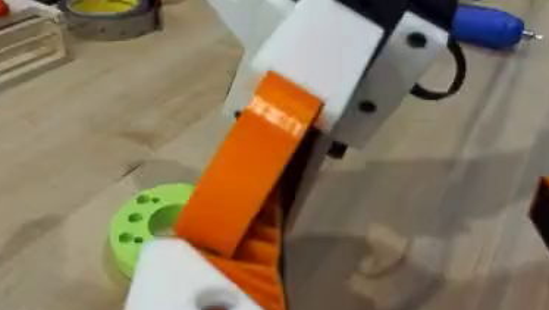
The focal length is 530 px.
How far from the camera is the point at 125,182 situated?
430 mm

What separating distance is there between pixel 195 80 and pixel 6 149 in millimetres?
195

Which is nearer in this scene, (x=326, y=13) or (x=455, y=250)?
(x=326, y=13)

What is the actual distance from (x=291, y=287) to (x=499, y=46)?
46.1cm

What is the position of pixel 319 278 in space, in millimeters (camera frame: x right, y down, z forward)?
(31, 84, 362)

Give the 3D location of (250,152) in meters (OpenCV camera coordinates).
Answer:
(-0.007, -0.001, 0.149)

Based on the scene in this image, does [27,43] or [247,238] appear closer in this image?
[247,238]

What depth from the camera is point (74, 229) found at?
1.266 feet

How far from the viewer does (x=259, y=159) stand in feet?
0.488

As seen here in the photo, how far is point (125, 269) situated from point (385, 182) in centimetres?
22.1

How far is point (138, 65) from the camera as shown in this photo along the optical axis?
58.8 cm

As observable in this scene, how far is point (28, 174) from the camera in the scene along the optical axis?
1.418ft

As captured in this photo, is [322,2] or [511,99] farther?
[511,99]

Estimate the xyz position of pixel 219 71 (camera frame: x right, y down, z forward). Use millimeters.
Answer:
(-60, -91, 585)

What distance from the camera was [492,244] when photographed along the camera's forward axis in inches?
15.60

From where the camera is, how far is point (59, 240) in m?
0.377

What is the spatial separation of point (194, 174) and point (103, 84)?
0.175 meters

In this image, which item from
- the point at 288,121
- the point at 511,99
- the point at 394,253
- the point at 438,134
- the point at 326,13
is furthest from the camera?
the point at 511,99

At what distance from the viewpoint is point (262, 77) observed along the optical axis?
0.160 meters

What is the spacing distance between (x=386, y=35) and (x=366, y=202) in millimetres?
249

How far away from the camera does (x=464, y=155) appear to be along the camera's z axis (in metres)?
0.487

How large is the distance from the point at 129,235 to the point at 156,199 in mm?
38

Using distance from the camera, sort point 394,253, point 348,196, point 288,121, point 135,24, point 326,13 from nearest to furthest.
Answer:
point 288,121 → point 326,13 → point 394,253 → point 348,196 → point 135,24
